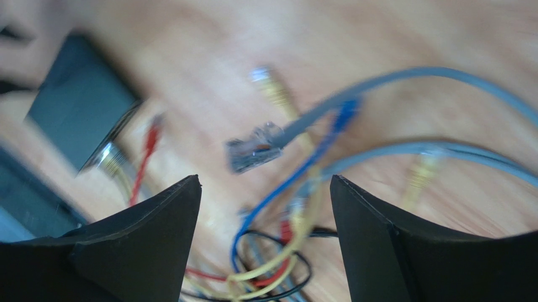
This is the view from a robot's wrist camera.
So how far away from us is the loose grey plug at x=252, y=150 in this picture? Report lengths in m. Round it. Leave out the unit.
0.29
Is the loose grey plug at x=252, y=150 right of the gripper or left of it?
left
